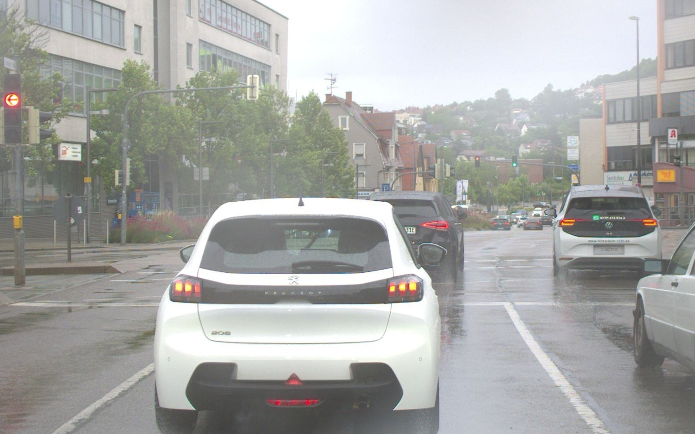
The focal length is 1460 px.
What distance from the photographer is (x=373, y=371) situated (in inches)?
312

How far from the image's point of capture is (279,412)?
792cm

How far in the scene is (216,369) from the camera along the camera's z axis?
7901 mm

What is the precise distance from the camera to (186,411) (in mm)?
8035

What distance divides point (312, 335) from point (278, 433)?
56cm

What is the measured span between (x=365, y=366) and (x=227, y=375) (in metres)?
0.75

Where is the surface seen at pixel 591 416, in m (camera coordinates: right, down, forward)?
(1.62, 1.32, 9.71)

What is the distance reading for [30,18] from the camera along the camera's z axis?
59076mm

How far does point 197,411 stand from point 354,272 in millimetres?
1137

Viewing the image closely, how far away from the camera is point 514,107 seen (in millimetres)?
7995

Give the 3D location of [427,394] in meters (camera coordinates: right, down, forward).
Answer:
(0.44, 0.97, 8.03)

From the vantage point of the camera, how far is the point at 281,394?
7.89 m

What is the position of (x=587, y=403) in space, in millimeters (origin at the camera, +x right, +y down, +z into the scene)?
(1684, 1298, 10243)

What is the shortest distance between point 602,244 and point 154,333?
1582 centimetres

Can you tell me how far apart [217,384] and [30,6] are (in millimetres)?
63752

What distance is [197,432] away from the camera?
8117 millimetres

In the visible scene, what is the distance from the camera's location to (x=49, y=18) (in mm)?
59561

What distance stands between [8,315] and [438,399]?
10.1m
